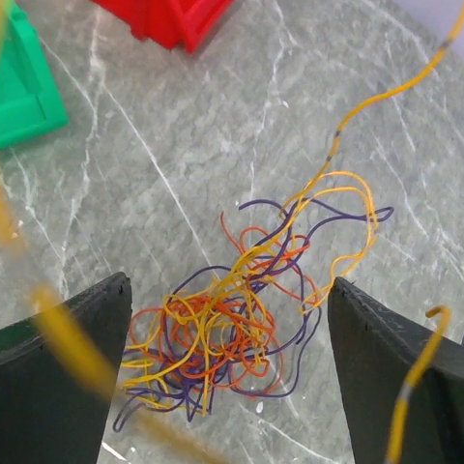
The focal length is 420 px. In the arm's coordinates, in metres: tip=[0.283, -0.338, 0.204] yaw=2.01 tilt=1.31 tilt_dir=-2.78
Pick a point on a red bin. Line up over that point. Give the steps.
Red bin: pixel (171, 21)
Going straight down, the gripper lands at: (164, 352)
Error right in the picture: about -0.027 m
Error up in the picture: about 0.284 m
Picture right, in the arm's axes = (cos(yaw), sin(yaw)) = (cos(2.01), sin(2.01)) = (-0.425, 0.905)
Picture up, in the arm's axes = (-sin(yaw), cos(yaw)) = (-0.905, -0.425)
Move = error right * picture right + error up * picture up = -0.027 * (-0.425, 0.905) + 0.284 * (-0.905, -0.425) = (-0.246, -0.145) m
New position = tip + move = (0.283, -0.338) + (-0.246, -0.145) = (0.037, -0.483) m
Length of the move = sqrt((-0.246)^2 + (-0.145)^2) = 0.286 m
Lined up already (within 0.02 m)? 0.286 >= 0.02, so no
